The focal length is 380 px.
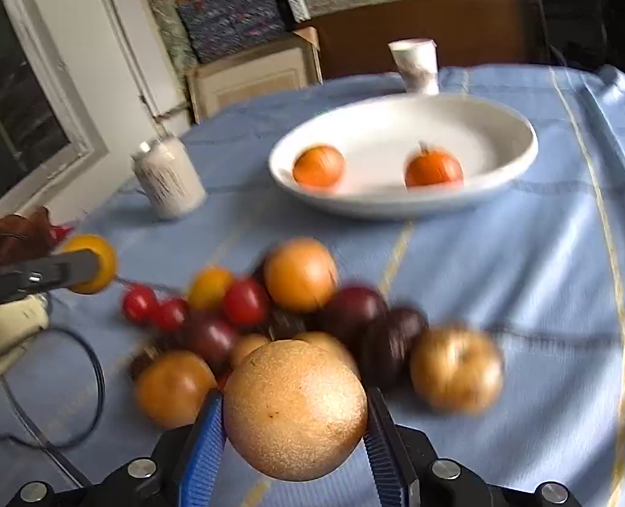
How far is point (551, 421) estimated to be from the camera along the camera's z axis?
13.4cm

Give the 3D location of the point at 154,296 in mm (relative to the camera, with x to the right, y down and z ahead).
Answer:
(-126, 32, 282)

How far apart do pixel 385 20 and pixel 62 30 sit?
1253 millimetres

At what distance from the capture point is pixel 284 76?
4.645 ft

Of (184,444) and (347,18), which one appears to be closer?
(184,444)

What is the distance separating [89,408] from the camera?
0.21 metres

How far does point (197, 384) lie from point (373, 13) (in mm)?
1441

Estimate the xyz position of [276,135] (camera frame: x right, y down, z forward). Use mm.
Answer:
(-53, -181, 556)

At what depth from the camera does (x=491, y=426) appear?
144 mm

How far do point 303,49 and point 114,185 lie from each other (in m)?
0.94

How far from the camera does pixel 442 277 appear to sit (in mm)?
231

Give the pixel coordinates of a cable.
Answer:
[102,386]

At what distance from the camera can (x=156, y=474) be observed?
0.07 metres

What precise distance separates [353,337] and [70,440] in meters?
0.19

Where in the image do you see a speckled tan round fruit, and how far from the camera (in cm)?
(295, 409), 9.7 cm

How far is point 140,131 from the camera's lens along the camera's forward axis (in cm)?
148.4

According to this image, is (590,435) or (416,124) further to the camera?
(416,124)

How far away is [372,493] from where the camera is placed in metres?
0.13

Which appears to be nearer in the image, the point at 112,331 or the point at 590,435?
the point at 590,435
